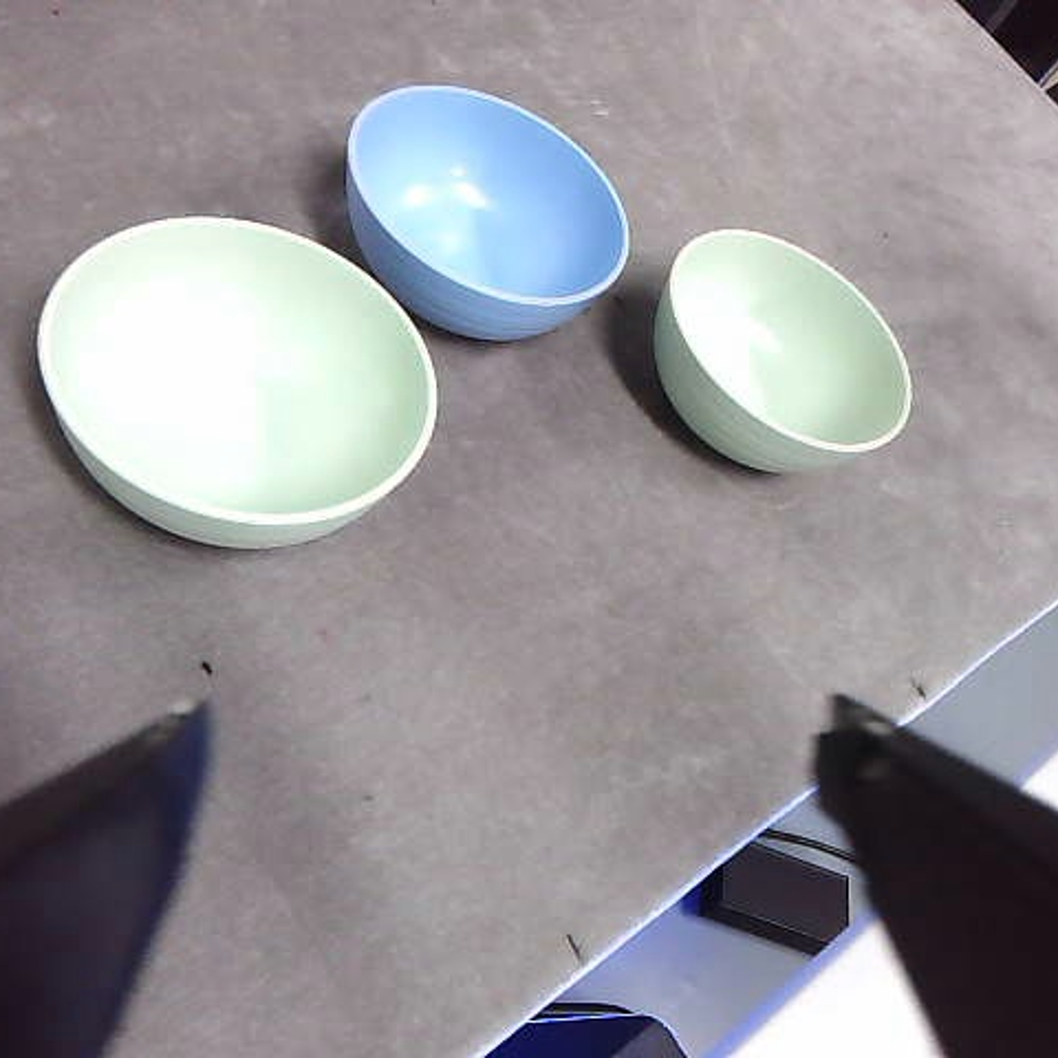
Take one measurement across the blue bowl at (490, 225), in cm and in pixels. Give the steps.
Actual span: about 13.5 cm
Edges: (370, 103), (579, 312)
Span in the image = sqrt((579 - 370)^2 + (312 - 103)^2) = 296 px
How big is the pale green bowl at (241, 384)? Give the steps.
Actual span: about 13.6 cm
Edges: (45, 382), (435, 382)
Span in the image = 435 - 45 = 390 px
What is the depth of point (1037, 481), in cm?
60.2
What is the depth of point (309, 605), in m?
0.378
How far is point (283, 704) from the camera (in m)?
0.353
